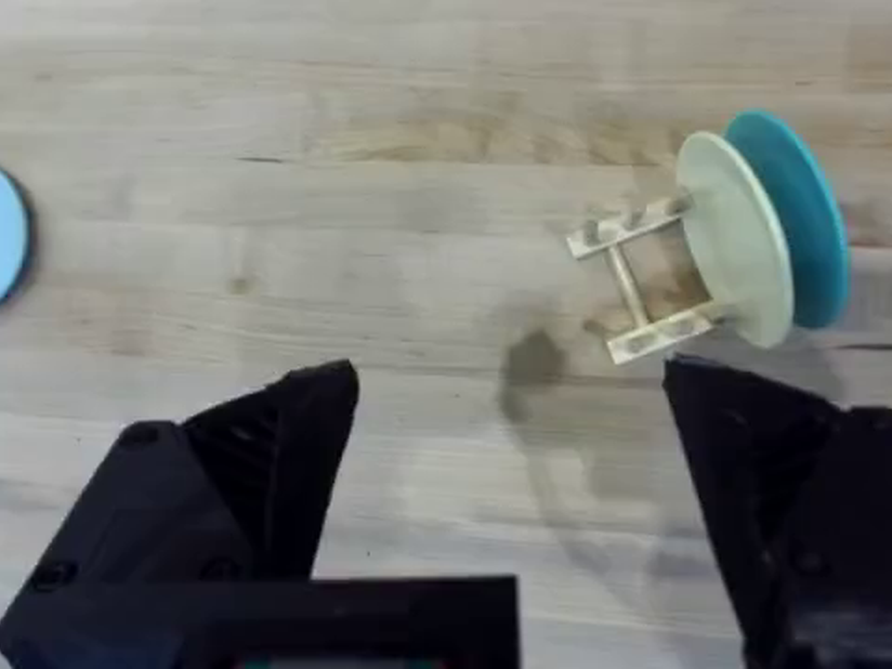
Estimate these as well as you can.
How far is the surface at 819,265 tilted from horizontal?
74 degrees

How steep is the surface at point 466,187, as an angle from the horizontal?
0 degrees

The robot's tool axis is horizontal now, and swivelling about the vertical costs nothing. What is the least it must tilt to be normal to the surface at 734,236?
7 degrees

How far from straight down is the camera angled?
13 degrees

